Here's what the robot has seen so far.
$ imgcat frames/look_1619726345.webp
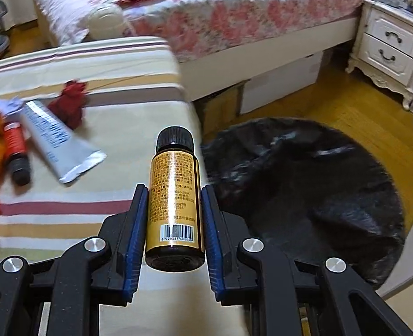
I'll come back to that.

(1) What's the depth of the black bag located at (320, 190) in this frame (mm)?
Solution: 391
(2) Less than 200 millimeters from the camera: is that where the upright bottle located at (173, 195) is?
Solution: Yes
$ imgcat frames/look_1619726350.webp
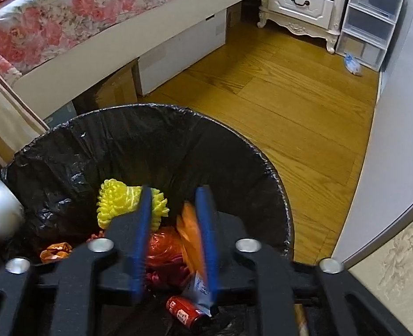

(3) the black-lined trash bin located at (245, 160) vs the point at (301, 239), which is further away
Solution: point at (301, 239)
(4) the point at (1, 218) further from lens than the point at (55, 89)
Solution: No
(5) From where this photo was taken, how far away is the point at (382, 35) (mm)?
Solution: 1221
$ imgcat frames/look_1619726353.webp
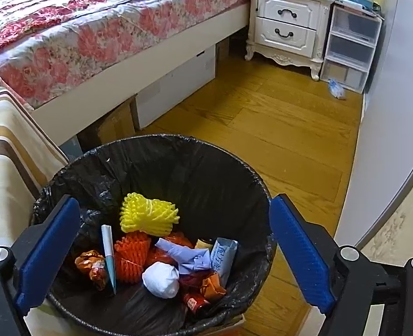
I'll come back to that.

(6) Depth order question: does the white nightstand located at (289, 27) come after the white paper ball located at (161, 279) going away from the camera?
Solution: Yes
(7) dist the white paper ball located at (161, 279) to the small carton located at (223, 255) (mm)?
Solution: 82
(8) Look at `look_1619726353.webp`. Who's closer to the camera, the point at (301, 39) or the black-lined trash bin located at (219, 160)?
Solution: black-lined trash bin located at (219, 160)
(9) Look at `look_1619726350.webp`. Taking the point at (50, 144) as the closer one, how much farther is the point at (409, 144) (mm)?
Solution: 249
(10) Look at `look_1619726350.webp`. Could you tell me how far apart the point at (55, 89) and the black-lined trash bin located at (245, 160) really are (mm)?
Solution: 677
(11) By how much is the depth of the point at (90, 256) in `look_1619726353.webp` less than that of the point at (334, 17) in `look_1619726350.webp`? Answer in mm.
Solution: 977
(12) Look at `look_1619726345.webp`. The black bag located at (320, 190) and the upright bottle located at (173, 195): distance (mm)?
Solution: 339
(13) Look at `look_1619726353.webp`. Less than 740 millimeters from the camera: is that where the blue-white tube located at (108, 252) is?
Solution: Yes
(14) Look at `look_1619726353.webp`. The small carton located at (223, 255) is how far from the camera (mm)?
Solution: 329
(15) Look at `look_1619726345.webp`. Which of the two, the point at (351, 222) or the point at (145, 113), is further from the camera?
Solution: point at (351, 222)
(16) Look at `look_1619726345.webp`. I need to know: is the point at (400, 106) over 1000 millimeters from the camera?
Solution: Yes
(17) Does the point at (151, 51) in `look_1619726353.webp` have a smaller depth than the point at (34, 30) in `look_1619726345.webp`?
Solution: Yes
